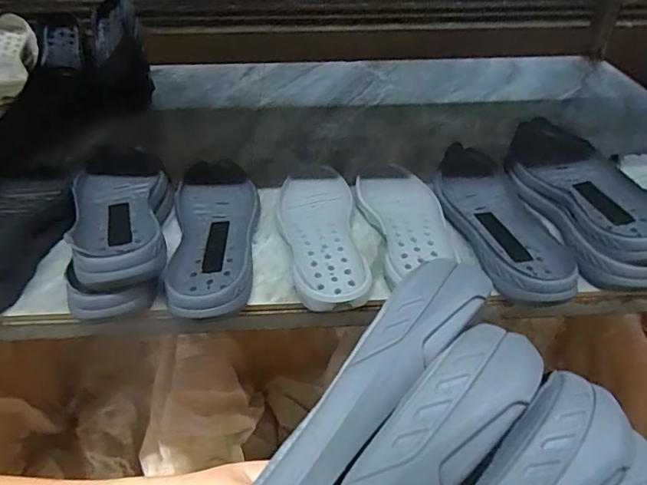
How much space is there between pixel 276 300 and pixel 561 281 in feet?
1.02

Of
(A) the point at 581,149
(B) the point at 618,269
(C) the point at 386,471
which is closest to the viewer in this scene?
(C) the point at 386,471

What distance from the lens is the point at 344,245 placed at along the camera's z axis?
0.61 meters

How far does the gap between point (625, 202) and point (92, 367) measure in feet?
3.90

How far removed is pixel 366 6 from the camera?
214.9 cm

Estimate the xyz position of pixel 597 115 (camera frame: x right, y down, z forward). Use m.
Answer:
(0.531, -0.246, 0.974)

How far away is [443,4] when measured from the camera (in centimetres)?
213.3

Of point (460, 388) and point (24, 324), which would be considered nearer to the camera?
point (460, 388)

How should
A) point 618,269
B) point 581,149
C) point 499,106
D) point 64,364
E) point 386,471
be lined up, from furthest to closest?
point 64,364, point 499,106, point 581,149, point 618,269, point 386,471

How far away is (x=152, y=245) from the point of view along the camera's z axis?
0.53m

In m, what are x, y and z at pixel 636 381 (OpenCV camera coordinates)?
(0.641, 0.285, 1.028)

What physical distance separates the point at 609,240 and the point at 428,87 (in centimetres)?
59.4

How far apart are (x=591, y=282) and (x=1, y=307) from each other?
656 mm

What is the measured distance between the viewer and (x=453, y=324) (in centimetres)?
25.1

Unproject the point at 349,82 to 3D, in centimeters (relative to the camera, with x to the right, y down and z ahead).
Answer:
(5.6, -35.1, 110.5)

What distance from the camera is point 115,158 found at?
0.74m

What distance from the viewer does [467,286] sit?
267 mm

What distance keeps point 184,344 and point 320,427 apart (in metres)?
0.79

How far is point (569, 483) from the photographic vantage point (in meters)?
0.21

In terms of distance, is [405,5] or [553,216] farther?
[405,5]

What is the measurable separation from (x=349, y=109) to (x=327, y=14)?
1293 mm

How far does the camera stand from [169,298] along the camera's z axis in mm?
522

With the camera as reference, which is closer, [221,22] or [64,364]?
[64,364]
